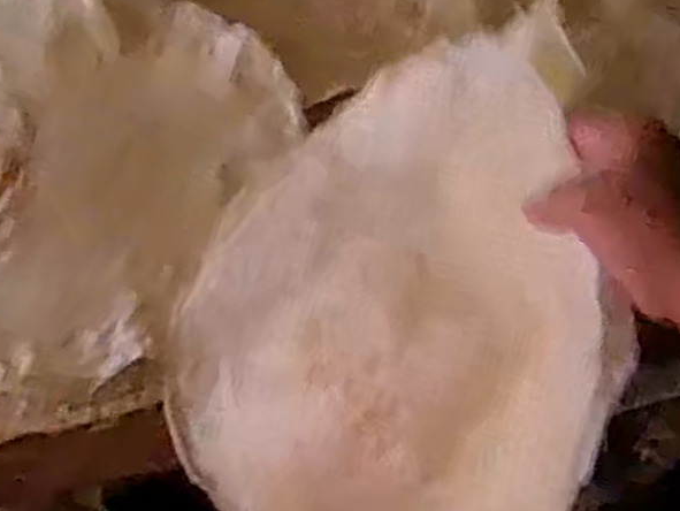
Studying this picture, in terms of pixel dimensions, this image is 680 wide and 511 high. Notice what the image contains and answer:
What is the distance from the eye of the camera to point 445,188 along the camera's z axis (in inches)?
22.73

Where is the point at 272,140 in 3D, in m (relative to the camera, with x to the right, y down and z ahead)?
(-0.053, -0.090, 0.714)

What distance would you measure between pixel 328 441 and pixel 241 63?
347mm

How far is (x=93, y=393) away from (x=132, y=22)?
0.327 meters

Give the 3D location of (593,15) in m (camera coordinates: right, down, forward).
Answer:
(0.229, -0.217, 0.788)

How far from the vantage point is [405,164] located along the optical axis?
619mm

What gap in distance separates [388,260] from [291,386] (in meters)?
0.100

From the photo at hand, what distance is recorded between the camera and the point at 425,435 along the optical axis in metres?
0.508

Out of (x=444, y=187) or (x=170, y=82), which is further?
(x=170, y=82)

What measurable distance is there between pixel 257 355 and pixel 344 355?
0.067 meters

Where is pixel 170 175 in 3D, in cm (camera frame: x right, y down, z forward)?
(-12.9, -6.2, 70.2)

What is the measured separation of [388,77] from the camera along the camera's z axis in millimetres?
668

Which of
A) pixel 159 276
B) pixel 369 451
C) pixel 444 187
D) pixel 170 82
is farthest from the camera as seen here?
pixel 170 82

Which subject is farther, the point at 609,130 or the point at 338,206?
the point at 338,206

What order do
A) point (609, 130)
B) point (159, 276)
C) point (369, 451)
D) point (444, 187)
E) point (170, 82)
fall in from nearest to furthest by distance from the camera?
point (609, 130) → point (369, 451) → point (444, 187) → point (159, 276) → point (170, 82)

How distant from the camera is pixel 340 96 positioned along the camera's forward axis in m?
0.717

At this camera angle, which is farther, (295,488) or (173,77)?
(173,77)

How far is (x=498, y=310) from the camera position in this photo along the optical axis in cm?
49.5

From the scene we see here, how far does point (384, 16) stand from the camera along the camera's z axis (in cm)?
79.3

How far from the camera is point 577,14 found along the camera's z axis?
0.786 meters

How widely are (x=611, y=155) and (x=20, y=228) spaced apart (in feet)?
1.470

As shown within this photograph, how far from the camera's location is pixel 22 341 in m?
0.622

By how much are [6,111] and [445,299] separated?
40.3 centimetres
